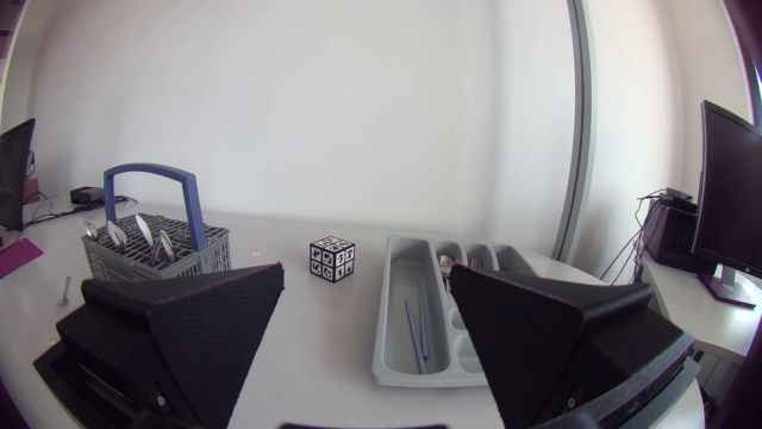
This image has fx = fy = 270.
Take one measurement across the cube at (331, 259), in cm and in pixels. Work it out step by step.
Physical size ≈ 8.4 cm
Opposite edges: (310, 259), (355, 259)
Apparent size = 355 - 310 = 45 px
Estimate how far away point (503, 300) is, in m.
0.07
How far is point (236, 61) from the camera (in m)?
0.71
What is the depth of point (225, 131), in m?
0.77
